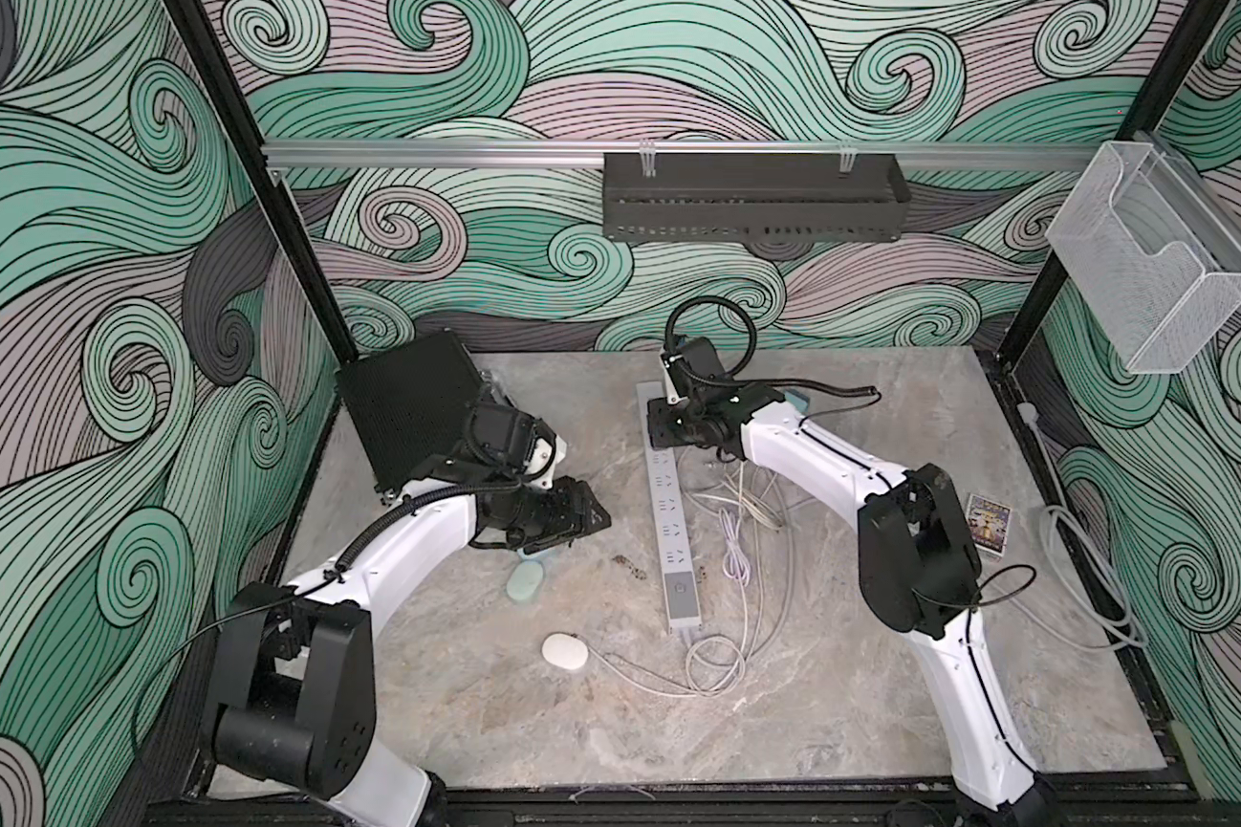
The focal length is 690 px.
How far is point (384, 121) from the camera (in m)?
0.962
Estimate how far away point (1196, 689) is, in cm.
86.2
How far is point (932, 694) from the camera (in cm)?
64.9
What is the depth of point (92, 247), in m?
0.706
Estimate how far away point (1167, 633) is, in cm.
90.7
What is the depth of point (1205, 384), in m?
0.850
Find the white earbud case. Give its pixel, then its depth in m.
(565, 650), 0.876 m
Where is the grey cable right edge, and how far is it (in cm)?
(1089, 595), 96.1 cm
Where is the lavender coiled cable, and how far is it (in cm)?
(735, 561), 95.5 cm
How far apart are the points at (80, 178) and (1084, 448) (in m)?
1.333
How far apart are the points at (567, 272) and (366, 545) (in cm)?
71.3
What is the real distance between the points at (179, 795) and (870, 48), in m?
1.245
